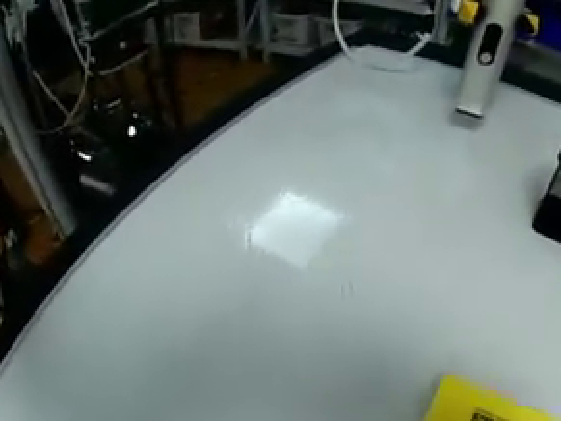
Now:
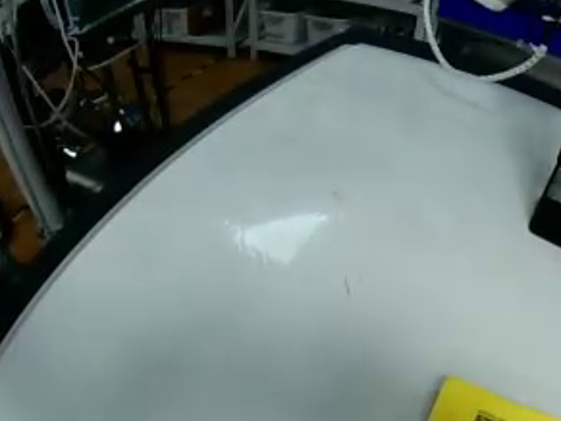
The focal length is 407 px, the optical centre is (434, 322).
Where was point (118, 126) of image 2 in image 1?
[132, 130]
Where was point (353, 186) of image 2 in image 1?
[358, 187]
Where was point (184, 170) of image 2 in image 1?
[193, 174]
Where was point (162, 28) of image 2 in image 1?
[174, 32]
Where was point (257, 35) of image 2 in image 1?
[269, 38]
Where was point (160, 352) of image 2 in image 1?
[169, 351]
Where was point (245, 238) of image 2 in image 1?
[253, 239]
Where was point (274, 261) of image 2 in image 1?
[280, 262]
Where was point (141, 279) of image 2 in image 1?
[151, 280]
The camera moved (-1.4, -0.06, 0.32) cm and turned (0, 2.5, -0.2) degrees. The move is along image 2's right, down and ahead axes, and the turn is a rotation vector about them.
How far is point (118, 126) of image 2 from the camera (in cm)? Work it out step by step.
Match in image 1: (132, 130)
Lens distortion: too large to triangulate
Depth by eye ≈ 150.3 cm
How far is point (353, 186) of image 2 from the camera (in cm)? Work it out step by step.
Match in image 1: (358, 187)
Lens distortion: too large to triangulate
Depth by eye ≈ 43.2 cm
